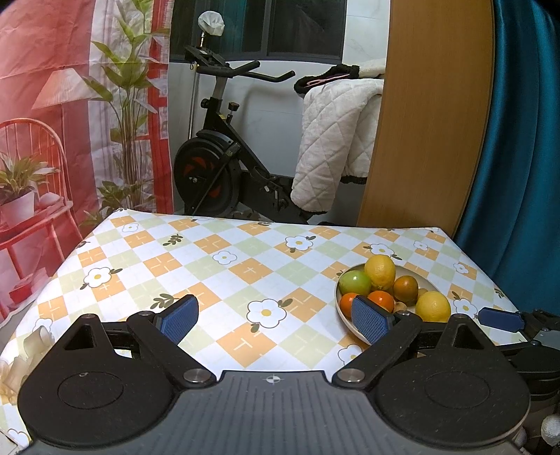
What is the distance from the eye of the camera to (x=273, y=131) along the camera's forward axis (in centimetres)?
138.5

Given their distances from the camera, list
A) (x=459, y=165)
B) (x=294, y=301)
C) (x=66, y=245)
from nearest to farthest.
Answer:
(x=294, y=301) < (x=459, y=165) < (x=66, y=245)

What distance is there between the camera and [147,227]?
534 mm

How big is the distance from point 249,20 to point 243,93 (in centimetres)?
55.8

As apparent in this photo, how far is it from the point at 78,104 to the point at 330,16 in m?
1.306

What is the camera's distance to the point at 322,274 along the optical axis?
1.471 feet

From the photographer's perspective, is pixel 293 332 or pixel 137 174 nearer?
pixel 293 332

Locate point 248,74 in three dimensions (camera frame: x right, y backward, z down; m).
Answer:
(-0.138, -1.188, -0.856)

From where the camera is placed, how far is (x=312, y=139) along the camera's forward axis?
2.843 ft

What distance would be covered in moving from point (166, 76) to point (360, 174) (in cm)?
89.2

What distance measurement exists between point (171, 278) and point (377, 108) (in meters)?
0.825

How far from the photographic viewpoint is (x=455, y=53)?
43.3cm

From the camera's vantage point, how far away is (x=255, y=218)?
1.521 m

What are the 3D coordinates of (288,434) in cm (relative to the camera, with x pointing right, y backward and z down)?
(0.3, -4.2, 4.0)

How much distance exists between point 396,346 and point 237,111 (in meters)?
1.567

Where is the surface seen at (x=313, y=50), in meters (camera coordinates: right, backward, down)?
(0.213, -1.178, -1.040)

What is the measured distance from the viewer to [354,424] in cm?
4.3

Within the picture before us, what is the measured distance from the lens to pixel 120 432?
35mm

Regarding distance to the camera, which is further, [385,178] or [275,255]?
[385,178]

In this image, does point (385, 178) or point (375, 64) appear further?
point (375, 64)

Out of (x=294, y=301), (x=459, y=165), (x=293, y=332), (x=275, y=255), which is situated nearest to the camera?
(x=293, y=332)

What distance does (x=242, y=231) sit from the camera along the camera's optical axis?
55.2cm

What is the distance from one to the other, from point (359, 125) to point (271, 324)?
741 mm
